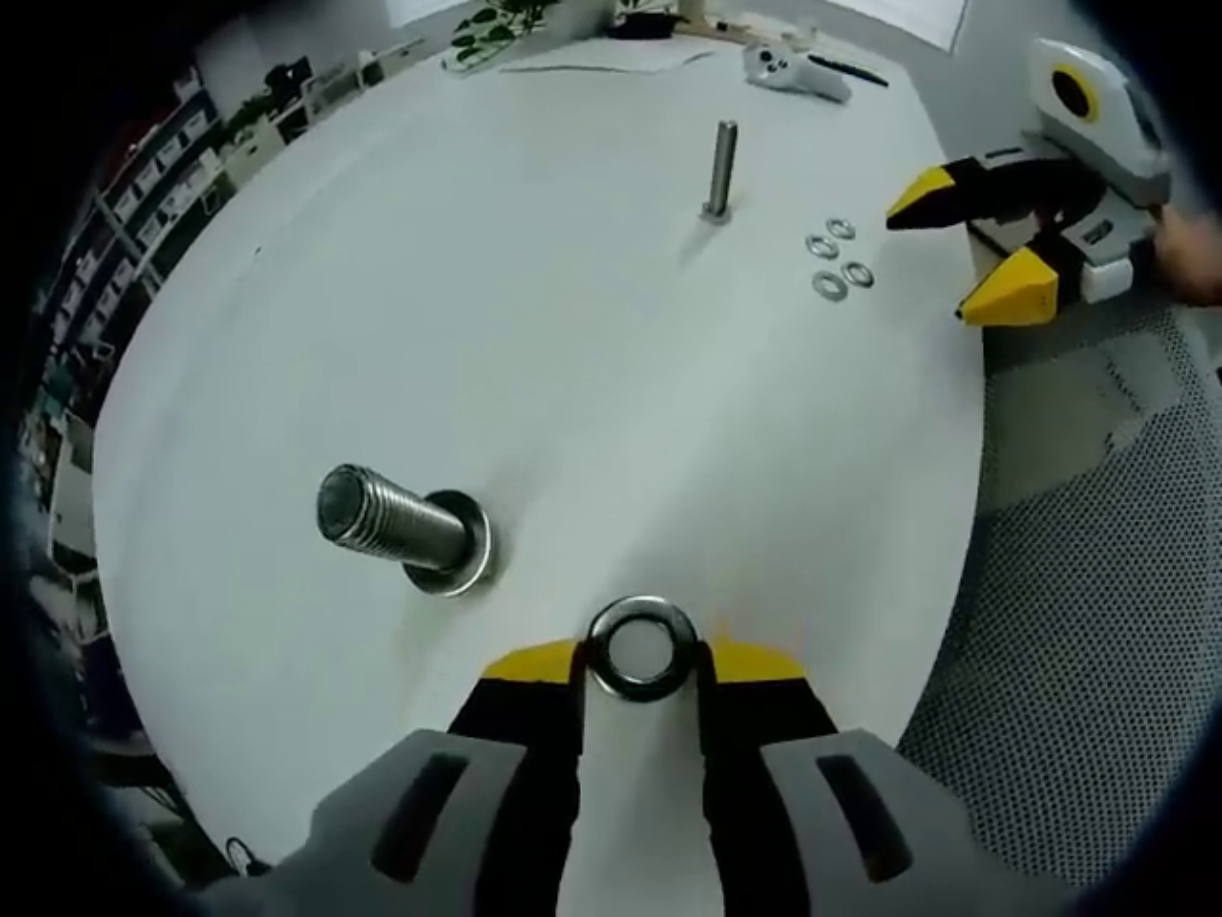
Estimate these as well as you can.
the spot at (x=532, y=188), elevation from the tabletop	0 cm
